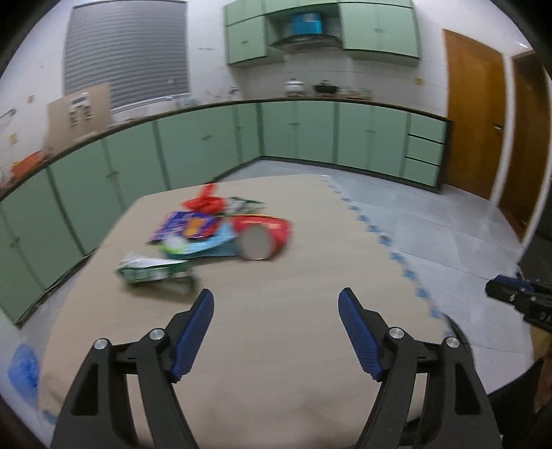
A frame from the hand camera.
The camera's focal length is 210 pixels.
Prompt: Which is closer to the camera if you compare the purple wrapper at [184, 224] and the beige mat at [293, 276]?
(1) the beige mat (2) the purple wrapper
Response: 1

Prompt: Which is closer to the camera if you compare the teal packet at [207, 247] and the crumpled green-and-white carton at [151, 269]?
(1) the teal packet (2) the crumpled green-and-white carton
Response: 2

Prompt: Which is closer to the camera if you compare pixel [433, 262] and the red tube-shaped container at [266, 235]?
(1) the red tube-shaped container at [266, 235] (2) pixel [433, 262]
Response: 1

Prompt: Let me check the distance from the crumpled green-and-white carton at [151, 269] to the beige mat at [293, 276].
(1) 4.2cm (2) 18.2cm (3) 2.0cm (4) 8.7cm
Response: 2

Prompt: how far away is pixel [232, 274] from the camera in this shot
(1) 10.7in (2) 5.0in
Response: 1

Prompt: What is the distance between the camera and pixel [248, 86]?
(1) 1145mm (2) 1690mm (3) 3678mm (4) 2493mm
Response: 4

